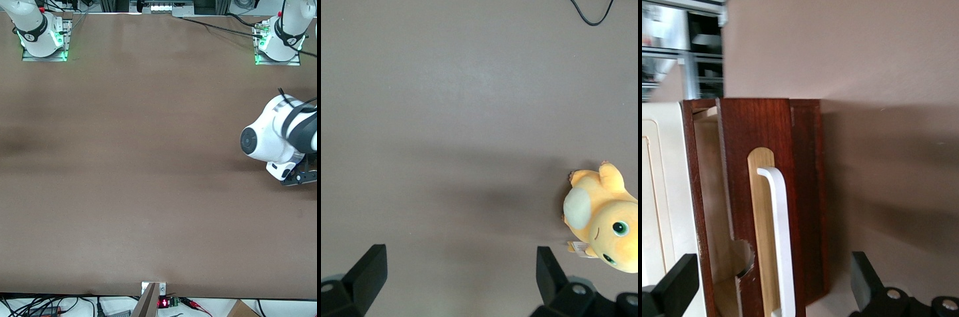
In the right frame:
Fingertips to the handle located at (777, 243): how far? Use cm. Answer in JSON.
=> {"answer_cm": 8.8}
